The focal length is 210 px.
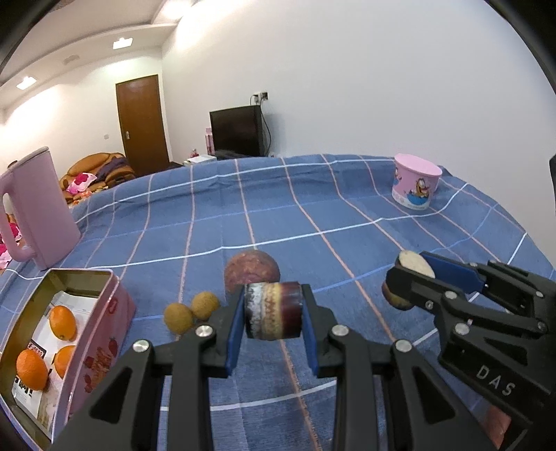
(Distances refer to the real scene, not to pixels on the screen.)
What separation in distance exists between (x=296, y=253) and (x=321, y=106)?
123.5 cm

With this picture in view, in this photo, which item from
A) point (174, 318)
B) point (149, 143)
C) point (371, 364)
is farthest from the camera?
point (149, 143)

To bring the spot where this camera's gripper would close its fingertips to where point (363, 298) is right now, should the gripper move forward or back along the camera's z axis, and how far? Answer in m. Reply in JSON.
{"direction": "forward", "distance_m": 0.054}

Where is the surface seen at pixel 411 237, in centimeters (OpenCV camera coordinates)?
(20.3, 0.0, 26.0)

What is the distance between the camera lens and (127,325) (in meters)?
0.160

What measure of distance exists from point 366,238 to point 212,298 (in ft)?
0.673

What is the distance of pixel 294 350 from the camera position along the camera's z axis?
0.149 meters

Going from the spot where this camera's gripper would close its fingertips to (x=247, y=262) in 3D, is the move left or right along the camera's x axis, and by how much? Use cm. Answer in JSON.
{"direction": "left", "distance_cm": 2.0}

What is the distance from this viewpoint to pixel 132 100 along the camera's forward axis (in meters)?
2.738

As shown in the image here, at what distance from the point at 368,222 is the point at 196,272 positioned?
0.249 m

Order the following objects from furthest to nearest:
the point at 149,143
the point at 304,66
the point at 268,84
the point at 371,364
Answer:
the point at 149,143 > the point at 268,84 > the point at 304,66 > the point at 371,364

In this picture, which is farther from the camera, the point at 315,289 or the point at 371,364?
the point at 315,289

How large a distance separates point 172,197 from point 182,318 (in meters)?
0.266

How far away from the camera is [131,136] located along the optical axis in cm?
305.4

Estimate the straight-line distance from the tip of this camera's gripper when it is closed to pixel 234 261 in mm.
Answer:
62

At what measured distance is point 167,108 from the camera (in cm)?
316.8

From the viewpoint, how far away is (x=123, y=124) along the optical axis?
2824mm

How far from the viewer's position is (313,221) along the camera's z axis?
30.8 cm

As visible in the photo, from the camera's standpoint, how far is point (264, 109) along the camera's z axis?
4.892ft

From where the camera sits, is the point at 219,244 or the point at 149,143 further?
the point at 149,143

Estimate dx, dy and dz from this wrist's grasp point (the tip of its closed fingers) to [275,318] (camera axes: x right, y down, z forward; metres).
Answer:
(0.002, 0.006, -0.030)

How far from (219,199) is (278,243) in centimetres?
15.4

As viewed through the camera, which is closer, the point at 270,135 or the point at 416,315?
the point at 416,315

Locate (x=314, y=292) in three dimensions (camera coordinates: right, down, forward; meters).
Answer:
(0.041, 0.054, 0.198)

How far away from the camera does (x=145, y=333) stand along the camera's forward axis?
0.158 metres

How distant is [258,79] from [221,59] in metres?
0.692

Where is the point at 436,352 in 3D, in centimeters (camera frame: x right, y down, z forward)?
(14.2, 9.9, 12.1)
